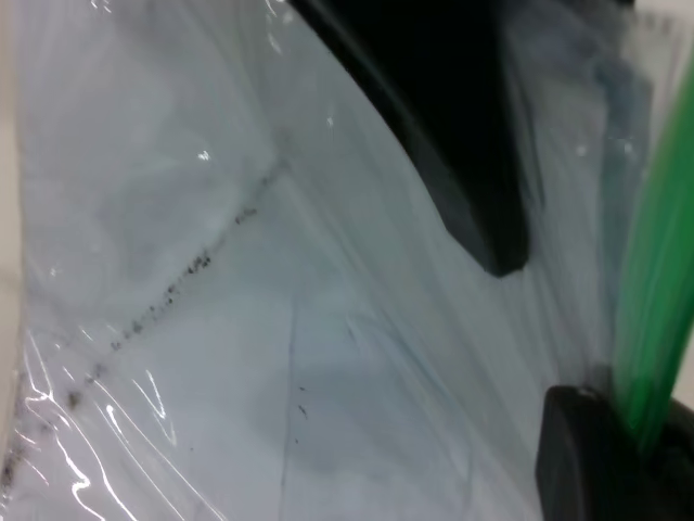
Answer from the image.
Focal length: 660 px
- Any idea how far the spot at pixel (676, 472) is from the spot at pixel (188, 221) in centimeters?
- 22.8 cm
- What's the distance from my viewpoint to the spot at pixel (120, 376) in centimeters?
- 27.2 cm
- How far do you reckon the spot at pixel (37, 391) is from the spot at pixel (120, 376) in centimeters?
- 3.3 cm
